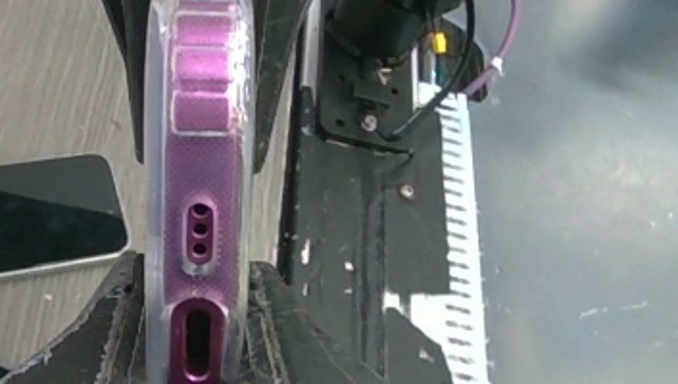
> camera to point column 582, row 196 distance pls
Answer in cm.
roughly 63.2 cm
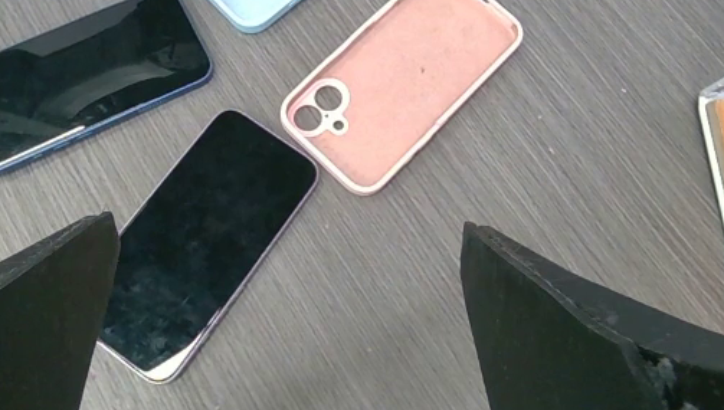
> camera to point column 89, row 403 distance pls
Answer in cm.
roughly 31.2 cm
